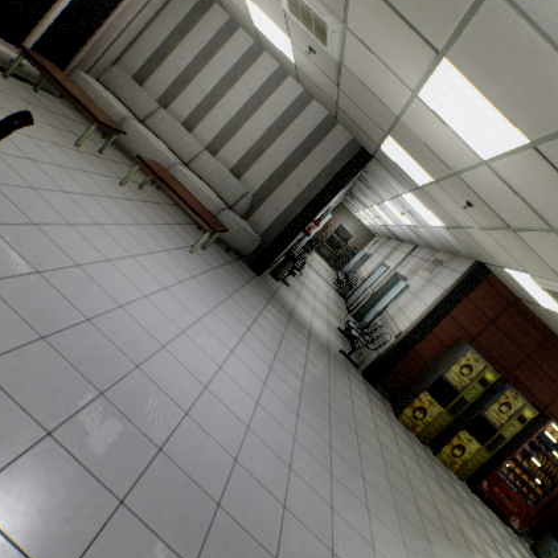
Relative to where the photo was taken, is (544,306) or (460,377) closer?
(544,306)

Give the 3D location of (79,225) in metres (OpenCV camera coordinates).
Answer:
(-1.97, -0.55, 4.33)

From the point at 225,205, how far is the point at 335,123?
2678mm

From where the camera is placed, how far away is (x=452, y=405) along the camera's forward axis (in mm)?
7798

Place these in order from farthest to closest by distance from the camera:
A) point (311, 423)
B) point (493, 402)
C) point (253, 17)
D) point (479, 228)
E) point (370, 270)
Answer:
point (370, 270), point (493, 402), point (253, 17), point (479, 228), point (311, 423)

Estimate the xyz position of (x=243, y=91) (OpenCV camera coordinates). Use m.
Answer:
(-0.67, -3.70, 8.19)

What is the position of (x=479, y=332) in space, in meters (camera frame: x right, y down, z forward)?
(4.03, 1.05, 8.29)

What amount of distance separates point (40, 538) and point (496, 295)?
27.1ft

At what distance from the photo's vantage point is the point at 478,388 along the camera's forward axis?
7.70m

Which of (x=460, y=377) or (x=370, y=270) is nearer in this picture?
(x=460, y=377)

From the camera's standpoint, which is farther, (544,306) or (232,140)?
(232,140)

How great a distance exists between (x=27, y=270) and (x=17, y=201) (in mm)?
1004

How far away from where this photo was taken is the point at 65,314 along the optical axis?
3.08 meters

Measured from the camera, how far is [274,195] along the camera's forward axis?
8.40m

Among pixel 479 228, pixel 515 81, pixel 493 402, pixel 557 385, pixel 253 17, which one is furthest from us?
pixel 557 385

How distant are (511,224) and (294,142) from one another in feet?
15.0

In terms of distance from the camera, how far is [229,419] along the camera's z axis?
3608 mm

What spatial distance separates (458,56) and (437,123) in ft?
4.49

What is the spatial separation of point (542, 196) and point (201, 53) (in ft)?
23.0

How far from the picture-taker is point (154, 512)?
235 cm

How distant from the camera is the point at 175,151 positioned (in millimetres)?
8273

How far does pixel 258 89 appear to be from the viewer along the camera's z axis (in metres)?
8.16

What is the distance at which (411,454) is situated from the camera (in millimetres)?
6921
